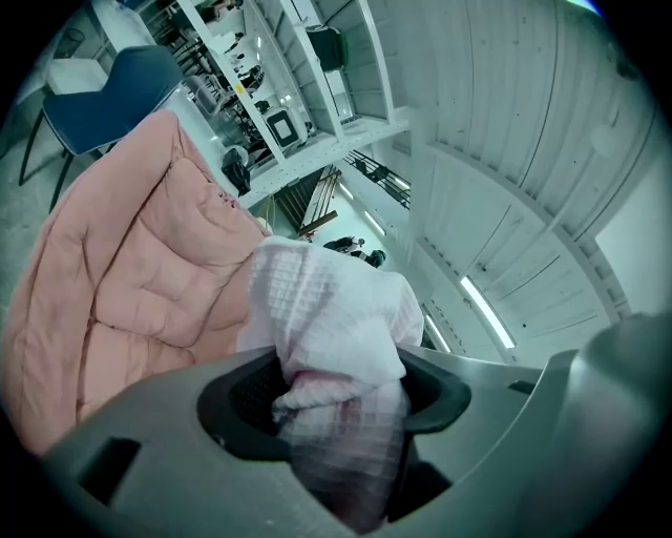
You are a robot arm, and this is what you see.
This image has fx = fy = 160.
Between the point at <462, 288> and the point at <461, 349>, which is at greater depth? the point at <461, 349>
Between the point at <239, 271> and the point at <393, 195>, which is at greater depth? the point at <393, 195>
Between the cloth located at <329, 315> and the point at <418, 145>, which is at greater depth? the point at <418, 145>
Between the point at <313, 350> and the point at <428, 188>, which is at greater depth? the point at <428, 188>
